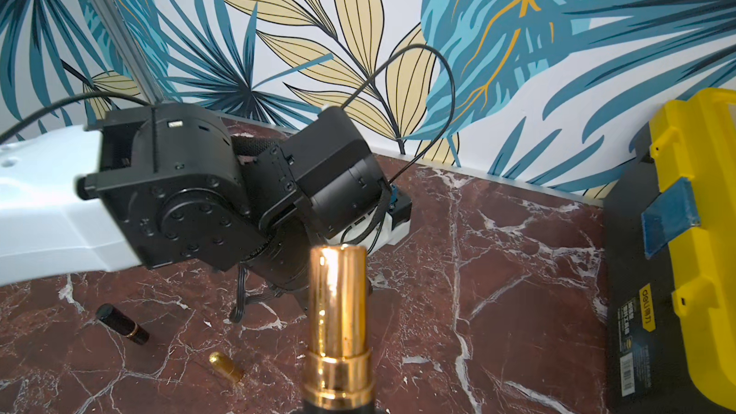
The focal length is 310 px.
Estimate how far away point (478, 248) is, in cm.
47.5
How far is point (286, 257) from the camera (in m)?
0.230
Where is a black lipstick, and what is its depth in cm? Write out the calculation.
Position in the image: (121, 325)
Edge pixels: (98, 307), (145, 343)
Size in pixels = sqrt((145 - 98)^2 + (343 - 307)^2) = 59 px
Actual size: about 7.9 cm
Distance = focal length * actual size / size in pixels = 310 * 7.9 / 59 = 41.5 cm
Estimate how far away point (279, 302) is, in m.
0.449
